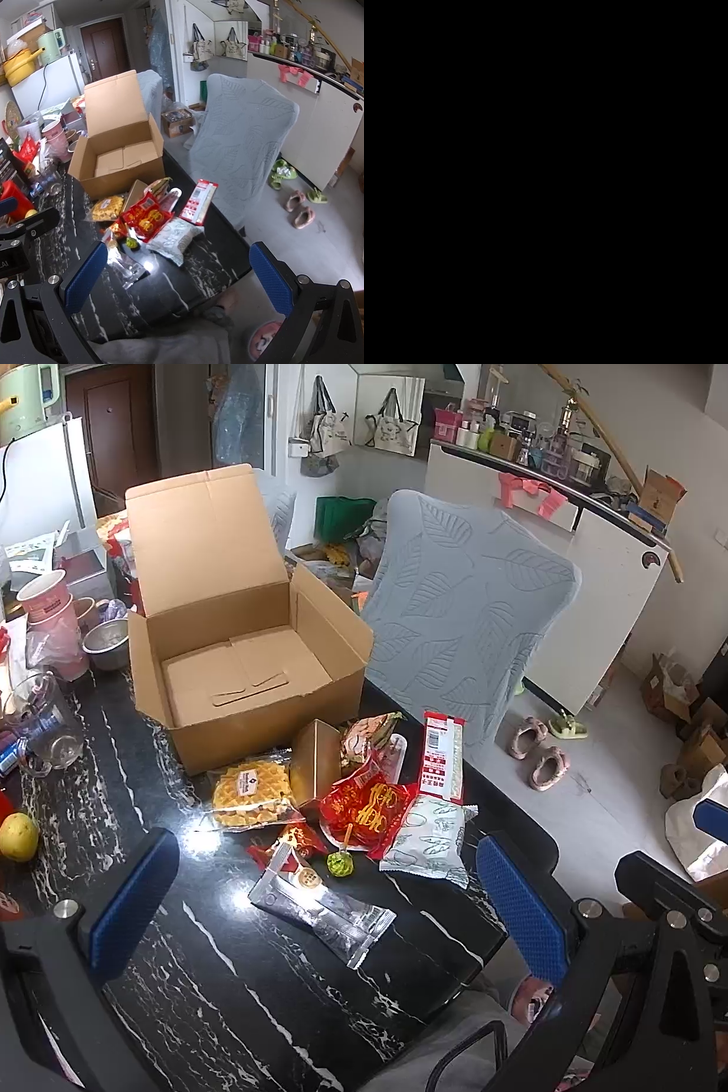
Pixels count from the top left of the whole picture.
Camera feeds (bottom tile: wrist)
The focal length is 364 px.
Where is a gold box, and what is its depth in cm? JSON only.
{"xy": [317, 767], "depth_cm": 36.6}
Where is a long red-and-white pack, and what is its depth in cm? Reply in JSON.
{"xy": [442, 758], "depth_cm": 43.5}
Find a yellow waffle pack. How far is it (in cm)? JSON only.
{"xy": [252, 793], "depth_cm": 35.7}
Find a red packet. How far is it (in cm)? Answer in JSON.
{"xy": [364, 808], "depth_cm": 35.3}
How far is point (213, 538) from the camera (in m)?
0.501
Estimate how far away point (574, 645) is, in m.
1.323
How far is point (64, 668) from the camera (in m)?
0.474
